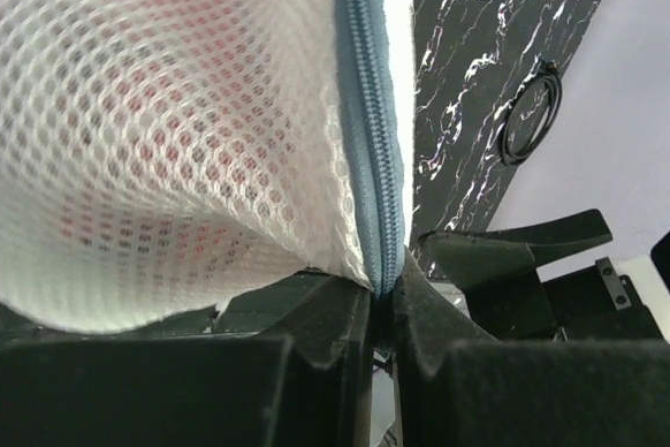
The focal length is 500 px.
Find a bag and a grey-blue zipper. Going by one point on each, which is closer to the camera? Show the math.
Bag: at (162, 86), depth: about 12.3 cm
Grey-blue zipper: at (368, 123), depth: about 9.9 cm
Comparison: 9.9 < 12.3
Closer to the camera: grey-blue zipper
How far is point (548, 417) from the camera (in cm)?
3.1
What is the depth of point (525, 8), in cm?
60.1
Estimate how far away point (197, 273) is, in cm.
13.8
